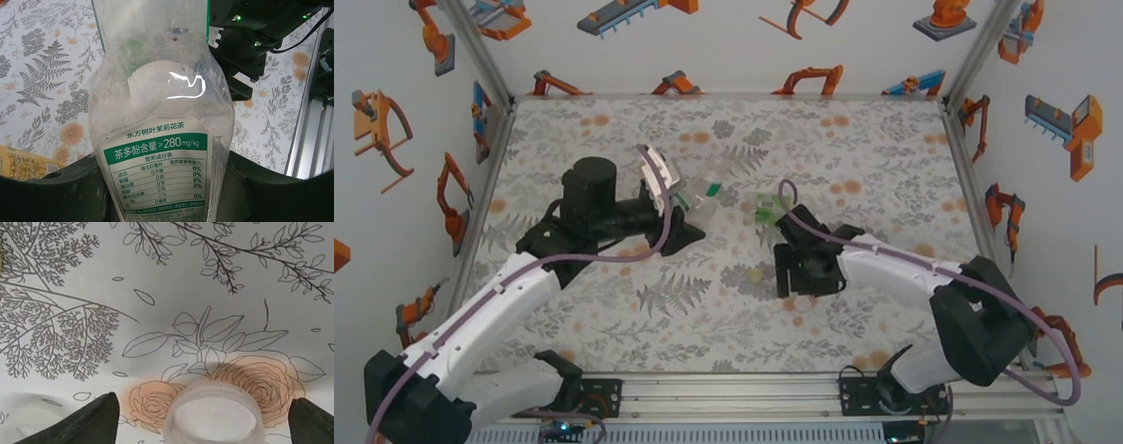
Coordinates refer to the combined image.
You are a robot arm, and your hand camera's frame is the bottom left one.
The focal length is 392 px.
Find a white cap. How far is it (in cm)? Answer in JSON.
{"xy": [214, 425], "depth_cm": 16.4}
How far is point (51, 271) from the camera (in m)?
0.14
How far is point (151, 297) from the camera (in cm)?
14.0
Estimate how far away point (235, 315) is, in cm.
14.2
